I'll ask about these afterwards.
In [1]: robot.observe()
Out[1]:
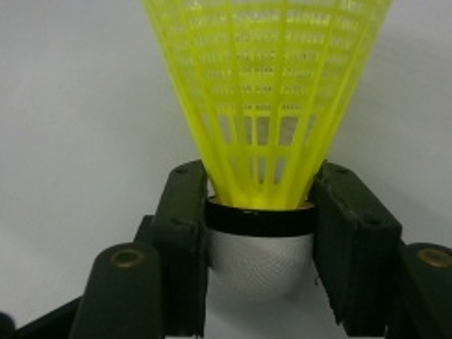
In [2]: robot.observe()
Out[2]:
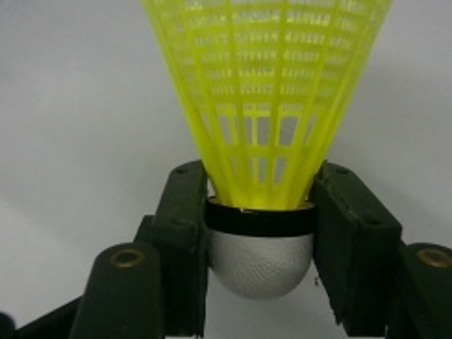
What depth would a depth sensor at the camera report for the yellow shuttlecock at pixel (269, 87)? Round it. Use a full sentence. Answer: The z-distance from the camera to the yellow shuttlecock at pixel (269, 87) is 0.07 m.
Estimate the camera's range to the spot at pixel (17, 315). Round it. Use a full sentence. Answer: The spot at pixel (17, 315) is at a depth of 0.14 m.
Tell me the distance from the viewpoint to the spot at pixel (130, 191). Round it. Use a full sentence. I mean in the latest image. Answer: The distance between the lens and the spot at pixel (130, 191) is 0.15 m.
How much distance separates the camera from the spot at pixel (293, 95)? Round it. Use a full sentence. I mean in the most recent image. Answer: The photo places the spot at pixel (293, 95) at a depth of 0.07 m.
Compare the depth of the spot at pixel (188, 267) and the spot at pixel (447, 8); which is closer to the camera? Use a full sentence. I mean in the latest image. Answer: Of the spot at pixel (188, 267) and the spot at pixel (447, 8), the one in front from the camera's view is the spot at pixel (188, 267).
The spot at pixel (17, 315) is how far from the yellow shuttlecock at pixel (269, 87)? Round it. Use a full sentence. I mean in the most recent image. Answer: The distance from the yellow shuttlecock at pixel (269, 87) to the spot at pixel (17, 315) is 0.13 m.
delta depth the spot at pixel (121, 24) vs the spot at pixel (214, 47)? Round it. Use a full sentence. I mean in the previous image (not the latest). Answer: The depth of the spot at pixel (121, 24) minus the depth of the spot at pixel (214, 47) comes out to 0.08 m.
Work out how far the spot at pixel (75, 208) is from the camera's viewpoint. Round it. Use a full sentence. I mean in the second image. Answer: The distance between the lens and the spot at pixel (75, 208) is 0.15 m.
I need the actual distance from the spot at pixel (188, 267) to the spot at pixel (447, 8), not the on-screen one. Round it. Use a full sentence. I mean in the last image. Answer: In the real scene, the spot at pixel (188, 267) and the spot at pixel (447, 8) are separated by 0.16 m, point to point.
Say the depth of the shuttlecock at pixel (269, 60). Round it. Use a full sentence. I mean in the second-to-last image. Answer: The distance from the camera to the shuttlecock at pixel (269, 60) is 0.06 m.
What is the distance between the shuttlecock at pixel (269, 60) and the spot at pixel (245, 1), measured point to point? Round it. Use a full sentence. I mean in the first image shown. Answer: The distance of the shuttlecock at pixel (269, 60) from the spot at pixel (245, 1) is about 0.01 m.
